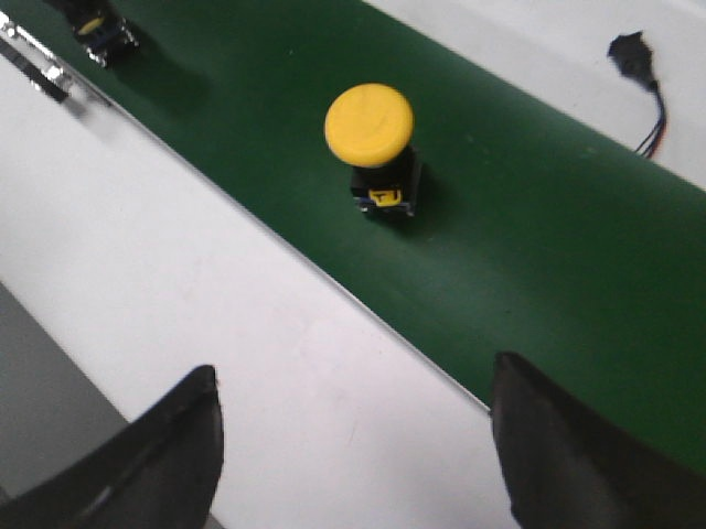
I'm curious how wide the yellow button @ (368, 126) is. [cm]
3.6
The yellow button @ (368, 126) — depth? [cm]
21.5
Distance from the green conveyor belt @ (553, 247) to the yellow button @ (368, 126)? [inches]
4.6
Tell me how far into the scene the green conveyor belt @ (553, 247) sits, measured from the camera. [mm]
269
